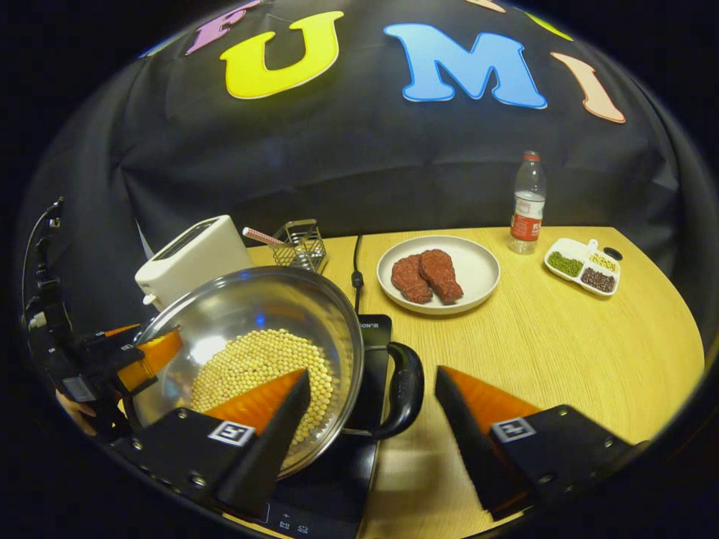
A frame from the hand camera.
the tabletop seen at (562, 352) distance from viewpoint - 0.209 m
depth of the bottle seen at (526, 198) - 0.336 m
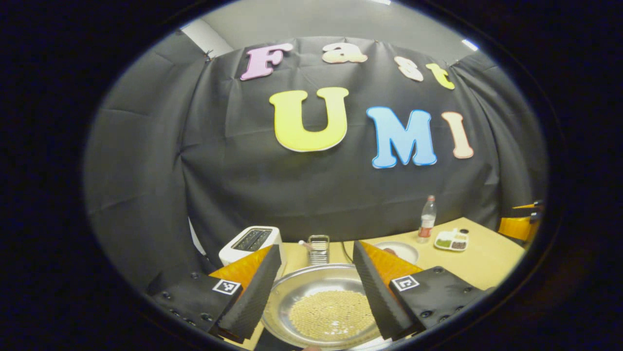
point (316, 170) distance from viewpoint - 0.623 m
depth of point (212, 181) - 0.636 m
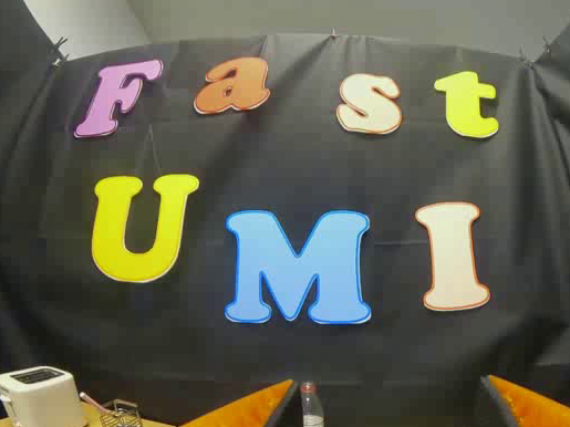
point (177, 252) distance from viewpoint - 0.863 m
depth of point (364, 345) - 0.736 m
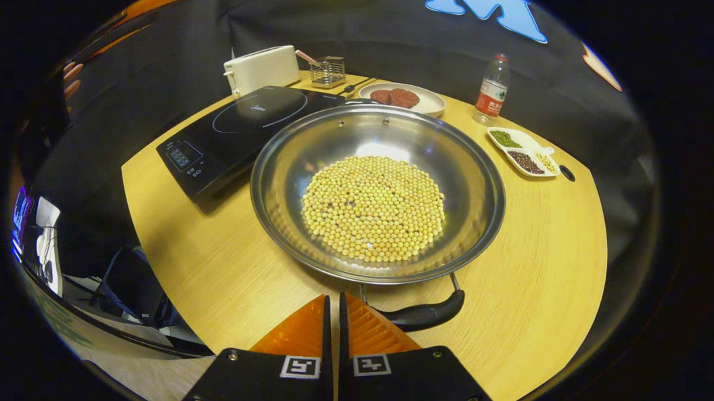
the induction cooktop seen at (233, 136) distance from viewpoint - 0.300 m
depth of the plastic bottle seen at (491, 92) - 0.360 m
